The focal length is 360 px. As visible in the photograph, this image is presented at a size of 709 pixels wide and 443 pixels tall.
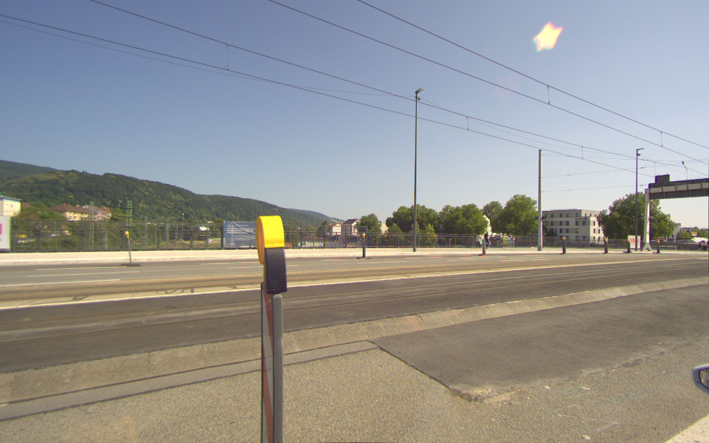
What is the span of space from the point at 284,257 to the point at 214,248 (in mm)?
7288

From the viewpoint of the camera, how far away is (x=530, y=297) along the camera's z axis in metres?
6.94

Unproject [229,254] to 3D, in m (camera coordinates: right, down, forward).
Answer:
(-7.42, 1.67, 21.09)

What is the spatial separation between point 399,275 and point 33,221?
22544 millimetres

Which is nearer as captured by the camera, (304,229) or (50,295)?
(50,295)

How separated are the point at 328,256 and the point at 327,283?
42.7 feet

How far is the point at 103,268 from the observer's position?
13335 mm

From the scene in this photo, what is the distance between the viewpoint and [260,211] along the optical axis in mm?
1347

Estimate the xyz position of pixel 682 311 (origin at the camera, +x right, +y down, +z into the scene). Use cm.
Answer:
(595, 153, 665)

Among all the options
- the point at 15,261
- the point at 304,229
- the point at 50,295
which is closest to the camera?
the point at 50,295

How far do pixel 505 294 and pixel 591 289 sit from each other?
96.6 inches

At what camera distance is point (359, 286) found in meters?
7.73

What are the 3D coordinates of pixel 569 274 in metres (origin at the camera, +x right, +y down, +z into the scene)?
(6.09, 1.39, 10.43)

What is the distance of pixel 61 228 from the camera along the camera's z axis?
21458 millimetres

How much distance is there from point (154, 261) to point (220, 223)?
895 cm

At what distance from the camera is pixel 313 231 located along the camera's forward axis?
29.1 metres

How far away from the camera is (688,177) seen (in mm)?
43228

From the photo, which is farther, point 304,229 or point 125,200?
point 125,200

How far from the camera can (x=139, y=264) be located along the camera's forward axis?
15386 millimetres

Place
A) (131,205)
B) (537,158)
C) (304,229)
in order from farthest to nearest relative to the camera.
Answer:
(131,205) > (537,158) > (304,229)

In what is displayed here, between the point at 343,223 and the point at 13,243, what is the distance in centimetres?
2088

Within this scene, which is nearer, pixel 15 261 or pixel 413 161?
pixel 15 261

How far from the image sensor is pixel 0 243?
65.3 ft
